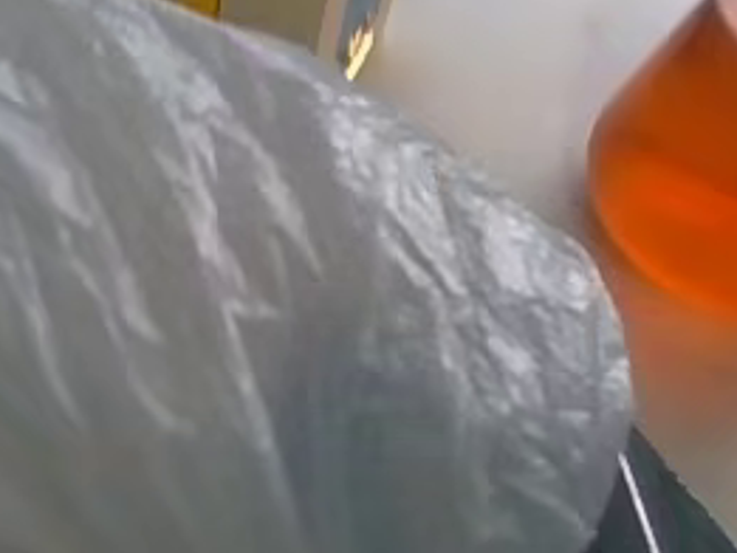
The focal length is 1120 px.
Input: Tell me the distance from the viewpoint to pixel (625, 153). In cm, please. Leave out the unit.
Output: 29.5
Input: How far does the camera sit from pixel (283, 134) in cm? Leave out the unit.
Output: 7.7
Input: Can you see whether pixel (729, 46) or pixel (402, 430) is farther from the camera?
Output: pixel (729, 46)
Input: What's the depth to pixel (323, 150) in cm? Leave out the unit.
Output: 7.7
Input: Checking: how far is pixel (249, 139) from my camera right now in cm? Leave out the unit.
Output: 7.6
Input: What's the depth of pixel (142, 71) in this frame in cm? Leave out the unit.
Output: 7.8
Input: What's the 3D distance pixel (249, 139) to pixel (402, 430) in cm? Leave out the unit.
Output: 2.4
